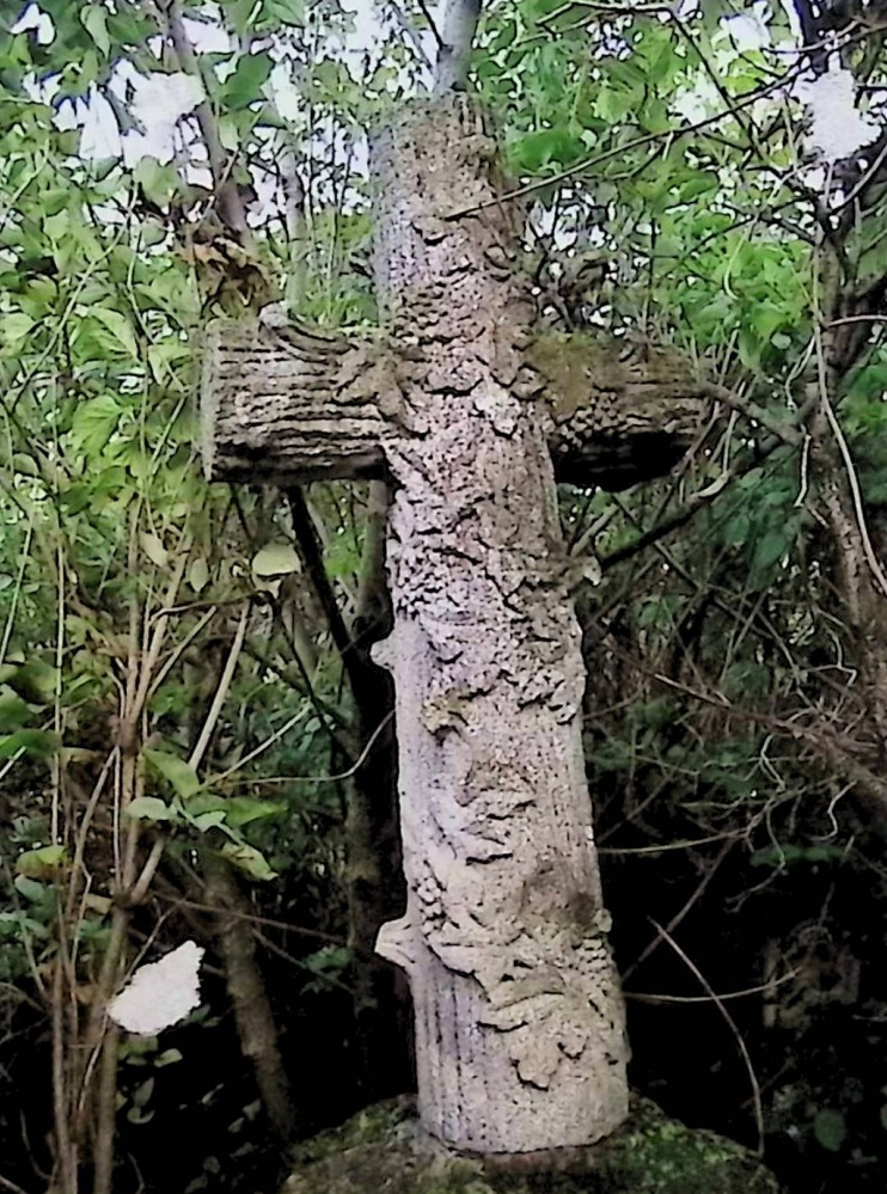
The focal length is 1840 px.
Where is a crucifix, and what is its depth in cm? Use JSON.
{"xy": [476, 618], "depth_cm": 167.9}
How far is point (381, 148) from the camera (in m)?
1.774
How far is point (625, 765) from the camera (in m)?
2.232
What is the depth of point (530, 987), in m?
1.630
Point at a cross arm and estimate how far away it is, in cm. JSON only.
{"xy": [292, 404], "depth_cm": 167.0}
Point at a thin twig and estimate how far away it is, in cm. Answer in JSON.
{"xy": [732, 1027], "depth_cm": 188.9}
